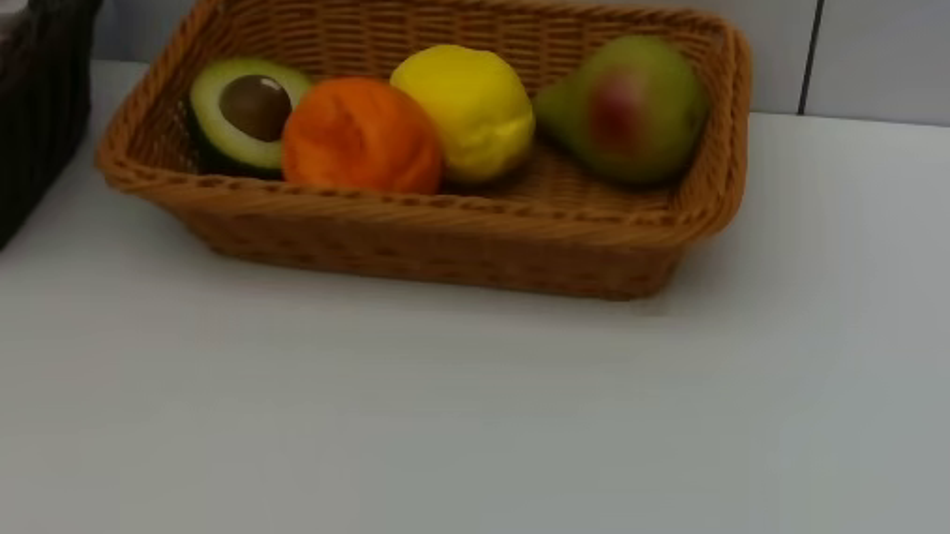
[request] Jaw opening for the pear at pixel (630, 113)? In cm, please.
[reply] 7.1
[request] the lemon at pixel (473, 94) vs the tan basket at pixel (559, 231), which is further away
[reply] lemon
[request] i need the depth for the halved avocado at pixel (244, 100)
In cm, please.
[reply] 53.9
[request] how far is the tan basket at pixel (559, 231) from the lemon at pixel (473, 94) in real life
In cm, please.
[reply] 11.7
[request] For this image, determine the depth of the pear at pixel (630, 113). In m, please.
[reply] 0.543
